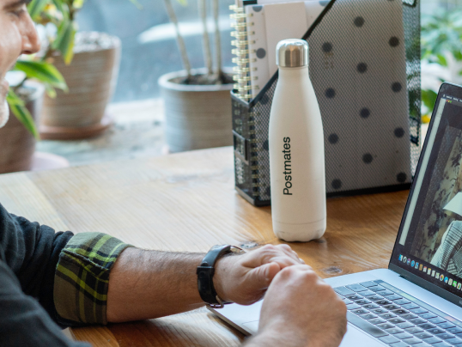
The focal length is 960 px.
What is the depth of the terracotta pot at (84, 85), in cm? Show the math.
Edge pixels: (87, 31), (73, 139)
Actual span ≈ 35.8 cm
Apparent span = √((87 - 73)² + (139 - 31)²) = 109 px
Depth = focal length × actual span / apparent span = 960 × 35.8 / 109 = 315.3 cm
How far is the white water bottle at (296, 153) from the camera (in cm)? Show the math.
Edge pixels: (291, 39), (300, 241)
Actual span ≈ 27.8 cm
Apparent span = √((300 - 291)² + (241 - 39)²) = 202 px
Depth = focal length × actual span / apparent span = 960 × 27.8 / 202 = 132.1 cm
